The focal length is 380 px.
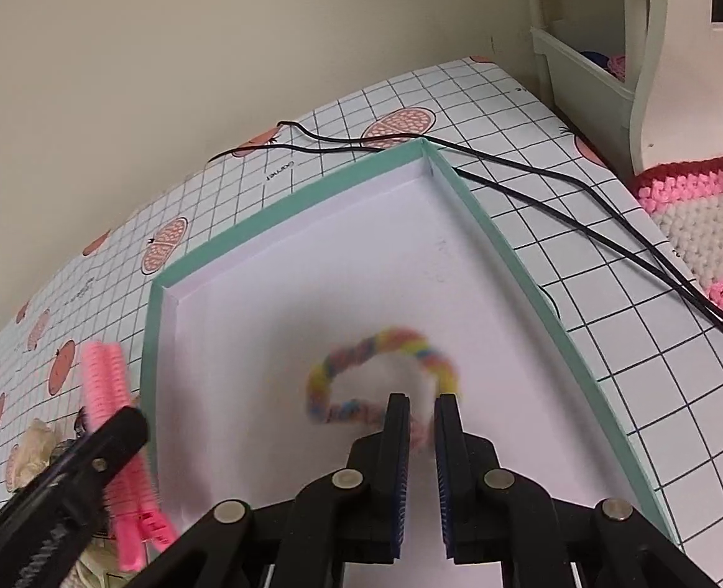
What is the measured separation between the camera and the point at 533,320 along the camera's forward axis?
0.171 metres

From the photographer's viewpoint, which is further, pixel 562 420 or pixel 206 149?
pixel 206 149

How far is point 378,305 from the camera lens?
218 millimetres

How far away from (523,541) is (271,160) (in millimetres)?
396

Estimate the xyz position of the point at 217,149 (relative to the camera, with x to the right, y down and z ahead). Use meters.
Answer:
(-0.194, -0.187, 0.453)

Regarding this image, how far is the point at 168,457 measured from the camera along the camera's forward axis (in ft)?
0.691

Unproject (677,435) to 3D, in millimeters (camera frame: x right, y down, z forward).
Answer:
(136, 63, 116)

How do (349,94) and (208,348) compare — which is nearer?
(208,348)

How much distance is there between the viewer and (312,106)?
1.413ft

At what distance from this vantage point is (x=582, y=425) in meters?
0.136

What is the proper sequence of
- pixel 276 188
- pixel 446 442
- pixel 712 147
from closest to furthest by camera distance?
pixel 446 442
pixel 712 147
pixel 276 188

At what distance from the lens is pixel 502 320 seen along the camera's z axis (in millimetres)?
181

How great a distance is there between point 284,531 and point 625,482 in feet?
0.428

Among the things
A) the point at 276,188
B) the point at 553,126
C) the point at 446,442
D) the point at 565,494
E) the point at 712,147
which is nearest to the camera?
the point at 446,442

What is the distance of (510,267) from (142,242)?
41.8 cm

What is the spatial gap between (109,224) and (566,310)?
59.7cm

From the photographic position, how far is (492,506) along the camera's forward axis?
2.75 inches

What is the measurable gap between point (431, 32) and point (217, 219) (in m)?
0.323

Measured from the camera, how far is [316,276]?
0.818 ft

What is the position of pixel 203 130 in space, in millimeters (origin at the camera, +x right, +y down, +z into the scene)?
(-208, -206, 431)

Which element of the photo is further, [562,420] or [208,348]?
[208,348]

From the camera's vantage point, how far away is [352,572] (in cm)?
14.2

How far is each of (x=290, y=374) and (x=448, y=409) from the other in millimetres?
128
